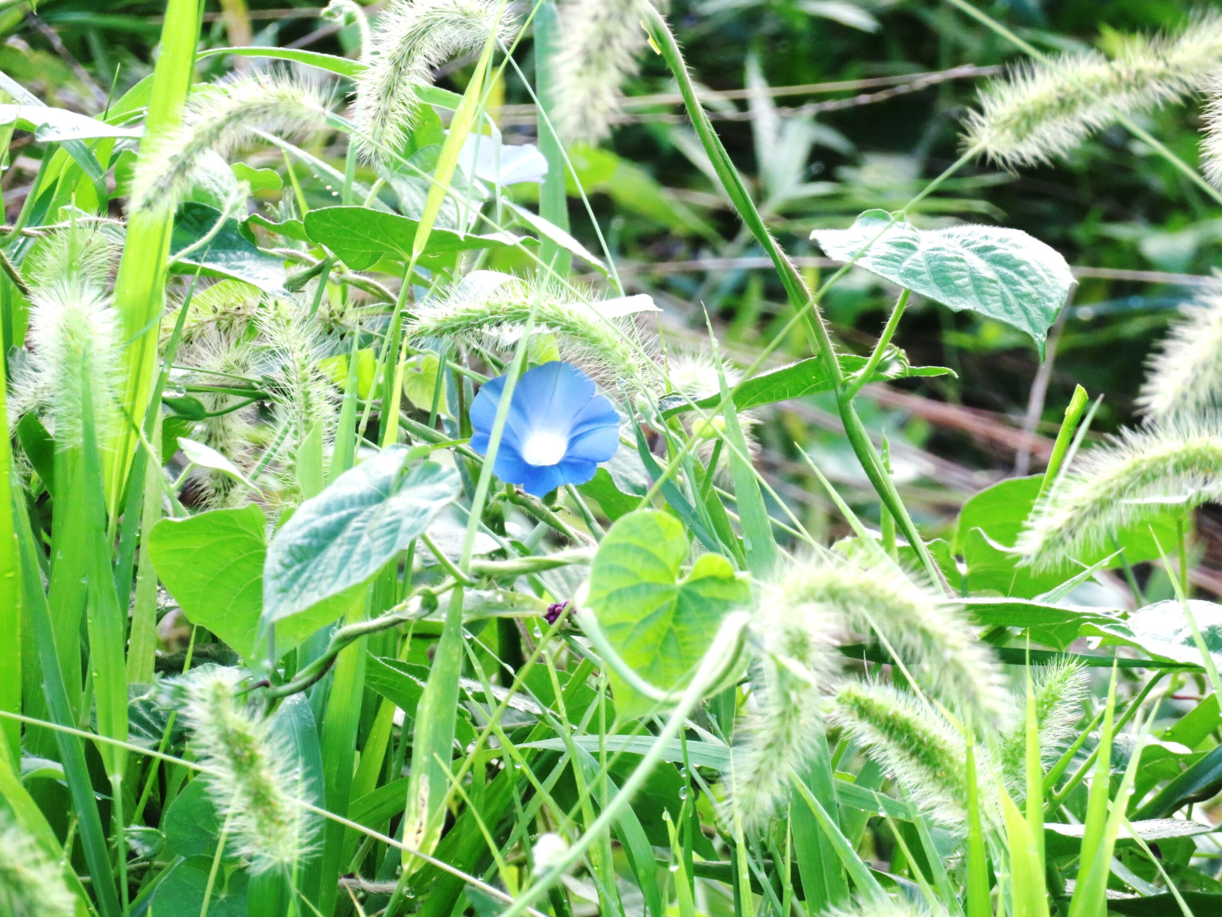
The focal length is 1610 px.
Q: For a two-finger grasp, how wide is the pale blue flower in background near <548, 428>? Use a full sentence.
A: The breadth of the pale blue flower in background near <548, 428> is about 3.8 cm.
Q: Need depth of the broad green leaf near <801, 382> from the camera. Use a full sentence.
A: Relative to the camera, the broad green leaf near <801, 382> sits at a depth of 42.5 cm.
